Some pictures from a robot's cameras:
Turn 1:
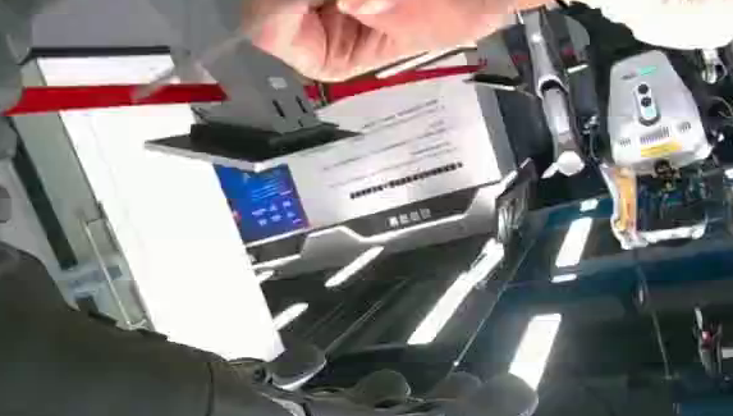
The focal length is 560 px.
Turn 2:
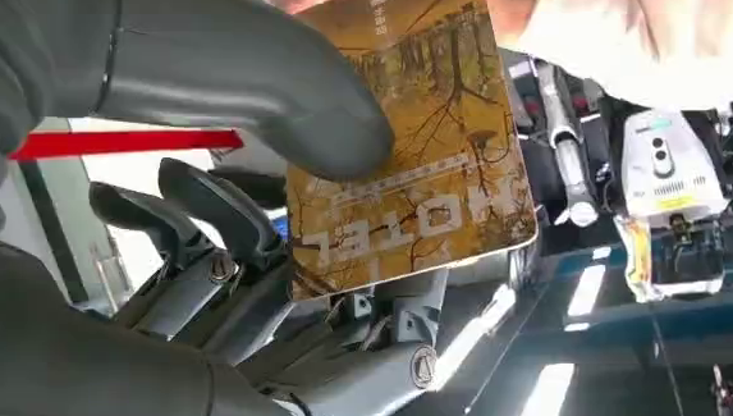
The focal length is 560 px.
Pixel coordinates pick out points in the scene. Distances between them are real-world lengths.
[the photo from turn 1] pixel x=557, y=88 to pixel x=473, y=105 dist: 5.49 m
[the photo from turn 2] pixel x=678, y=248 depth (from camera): 1.83 m
